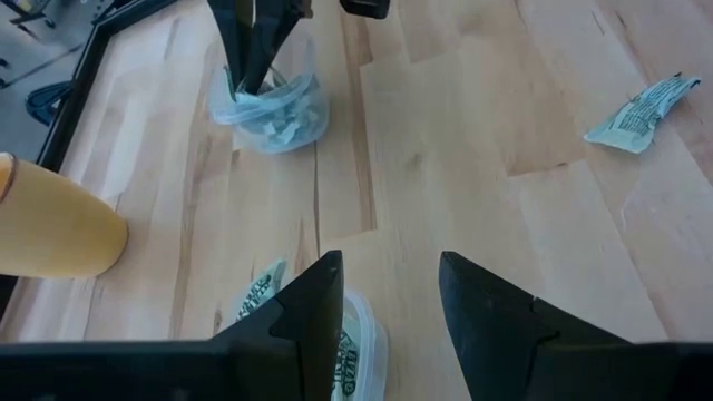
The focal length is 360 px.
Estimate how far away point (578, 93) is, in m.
0.23
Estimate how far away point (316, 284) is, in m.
0.08
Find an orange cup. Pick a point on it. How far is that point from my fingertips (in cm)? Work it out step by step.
Where the fingertips would meet: at (393, 267), depth ≈ 11.0 cm
Orange cup: at (62, 230), depth ≈ 28.0 cm
Forward = object depth - fingertip depth = 28.0 - 11.0 = 17.0 cm
Right of the fingertips ≈ -24.3 cm
Down from the fingertips ≈ 0.1 cm
Total distance = sqrt(forward^2 + right^2 + down^2) = sqrt(17.0^2 + (-24.3)^2 + 0.1^2) = 29.7 cm
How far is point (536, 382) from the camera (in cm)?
5.8
